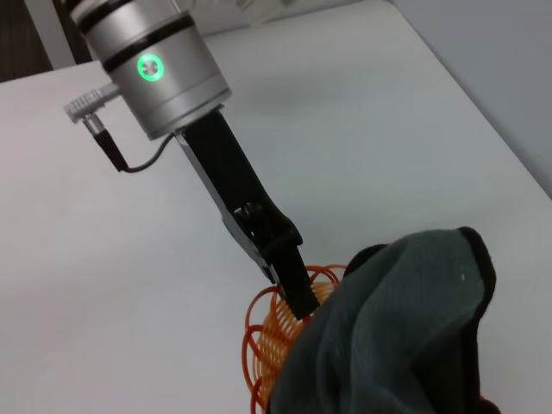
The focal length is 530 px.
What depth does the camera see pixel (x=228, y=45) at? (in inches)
24.9

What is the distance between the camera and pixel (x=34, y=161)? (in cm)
50.4

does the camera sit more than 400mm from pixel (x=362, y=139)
Yep.

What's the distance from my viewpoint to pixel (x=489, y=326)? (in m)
0.406

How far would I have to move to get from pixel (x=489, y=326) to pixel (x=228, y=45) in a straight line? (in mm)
415

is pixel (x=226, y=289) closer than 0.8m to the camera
Yep.

